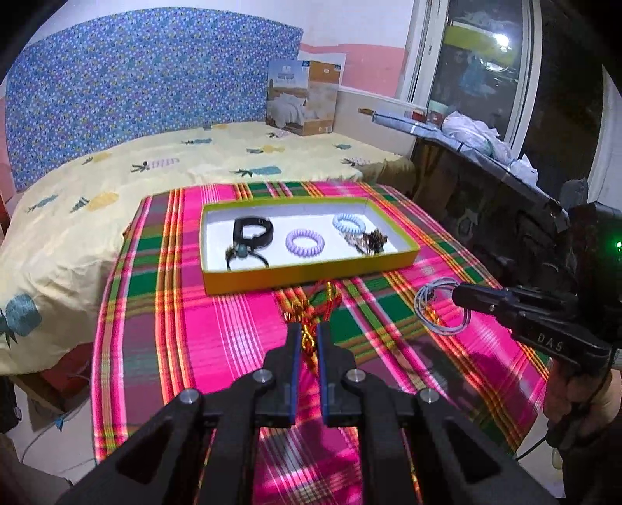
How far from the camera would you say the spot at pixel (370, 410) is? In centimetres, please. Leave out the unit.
5.6
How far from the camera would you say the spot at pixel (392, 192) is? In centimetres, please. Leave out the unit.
54.3
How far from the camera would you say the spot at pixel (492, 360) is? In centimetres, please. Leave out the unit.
20.9
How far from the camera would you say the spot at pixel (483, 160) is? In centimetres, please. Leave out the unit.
47.6
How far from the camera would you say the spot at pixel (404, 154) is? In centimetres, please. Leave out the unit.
123.2
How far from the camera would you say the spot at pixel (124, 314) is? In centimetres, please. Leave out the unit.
18.8
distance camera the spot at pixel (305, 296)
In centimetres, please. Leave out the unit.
25.3
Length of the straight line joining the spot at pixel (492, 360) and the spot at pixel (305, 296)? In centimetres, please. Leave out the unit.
24.6
